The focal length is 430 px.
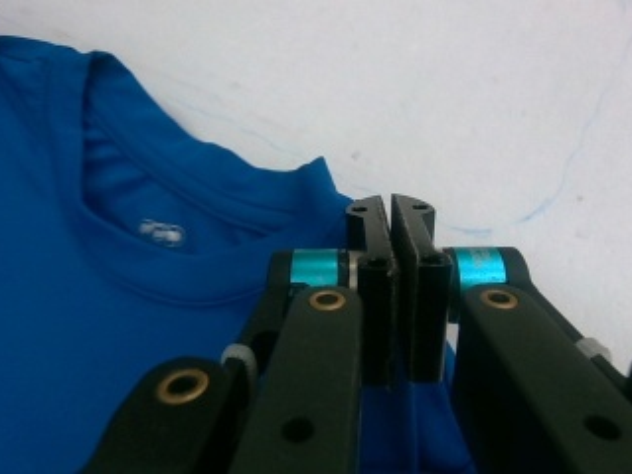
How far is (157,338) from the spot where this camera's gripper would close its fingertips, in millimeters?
73

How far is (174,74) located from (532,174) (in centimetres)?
17.8

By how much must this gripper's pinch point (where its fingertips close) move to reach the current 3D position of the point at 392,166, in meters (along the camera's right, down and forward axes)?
(0.015, -0.035, 0.060)

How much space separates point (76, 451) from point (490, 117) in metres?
0.18

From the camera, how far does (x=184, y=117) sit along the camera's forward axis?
205mm

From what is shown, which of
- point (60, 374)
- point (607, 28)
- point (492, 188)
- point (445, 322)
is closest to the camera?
point (445, 322)

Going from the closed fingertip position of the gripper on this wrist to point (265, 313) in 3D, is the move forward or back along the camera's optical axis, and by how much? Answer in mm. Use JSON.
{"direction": "back", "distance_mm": 32}

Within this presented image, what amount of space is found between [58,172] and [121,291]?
6.7cm

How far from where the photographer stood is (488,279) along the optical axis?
0.275ft

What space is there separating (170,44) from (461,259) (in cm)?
21.7

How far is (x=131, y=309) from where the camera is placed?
144 millimetres

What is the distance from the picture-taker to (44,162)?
186mm

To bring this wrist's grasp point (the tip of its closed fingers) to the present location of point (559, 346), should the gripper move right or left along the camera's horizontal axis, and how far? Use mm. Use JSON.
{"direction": "right", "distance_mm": 18}

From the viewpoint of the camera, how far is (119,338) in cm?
13.7

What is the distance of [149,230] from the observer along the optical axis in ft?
0.55

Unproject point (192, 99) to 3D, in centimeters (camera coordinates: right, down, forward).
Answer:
(-5.9, -6.7, 21.2)

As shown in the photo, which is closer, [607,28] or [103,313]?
[103,313]

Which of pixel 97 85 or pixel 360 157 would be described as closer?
pixel 360 157

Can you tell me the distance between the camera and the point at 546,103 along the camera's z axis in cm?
17.7

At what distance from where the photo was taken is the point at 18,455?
0.12m

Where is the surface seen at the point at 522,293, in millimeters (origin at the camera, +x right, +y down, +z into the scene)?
(36, 10, 72)

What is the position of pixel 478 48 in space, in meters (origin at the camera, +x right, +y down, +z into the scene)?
(0.079, -0.091, 0.202)

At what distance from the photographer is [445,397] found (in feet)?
0.32

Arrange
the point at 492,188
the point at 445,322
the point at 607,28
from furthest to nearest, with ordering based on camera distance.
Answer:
the point at 607,28 > the point at 492,188 > the point at 445,322

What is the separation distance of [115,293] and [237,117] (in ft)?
0.31

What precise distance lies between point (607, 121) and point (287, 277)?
15.9 cm

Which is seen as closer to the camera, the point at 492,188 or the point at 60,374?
the point at 60,374
